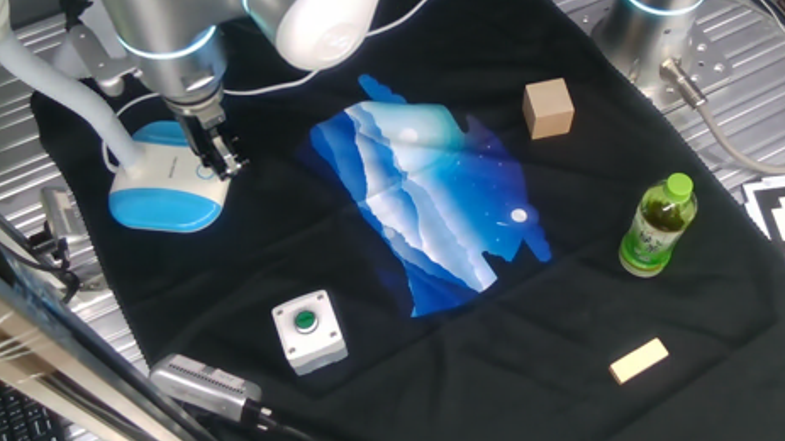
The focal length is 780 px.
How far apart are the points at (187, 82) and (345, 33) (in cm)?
20.2
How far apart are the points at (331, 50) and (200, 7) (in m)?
0.132
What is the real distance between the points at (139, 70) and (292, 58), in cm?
19.6
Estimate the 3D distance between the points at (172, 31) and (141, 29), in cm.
2.7
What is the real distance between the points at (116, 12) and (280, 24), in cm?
16.0
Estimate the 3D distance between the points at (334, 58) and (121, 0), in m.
0.198
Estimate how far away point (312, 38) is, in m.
0.719
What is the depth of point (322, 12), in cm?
70.7
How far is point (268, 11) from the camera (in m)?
0.723
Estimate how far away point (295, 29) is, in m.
0.710
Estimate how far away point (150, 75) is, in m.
0.813
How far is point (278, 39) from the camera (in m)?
0.725
